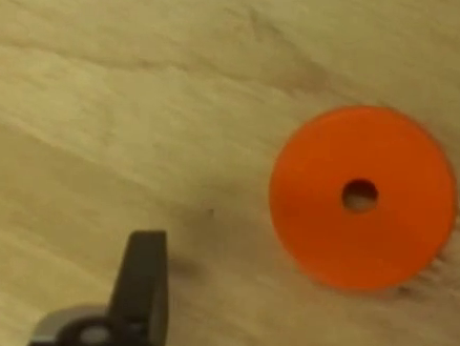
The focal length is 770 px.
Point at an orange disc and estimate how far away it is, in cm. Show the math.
Pixel: (361, 178)
Edge pixels: (308, 123), (417, 273)
Size in pixels = √((417 − 308)² + (273 − 123)²) = 185 px
Real size ≈ 3.7 cm
Distance from the camera = focal length × real size ÷ size in pixels = 770 × 3.7 ÷ 185 = 15.4 cm
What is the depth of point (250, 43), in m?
0.16
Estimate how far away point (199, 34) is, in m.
0.16
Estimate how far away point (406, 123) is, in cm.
15.1
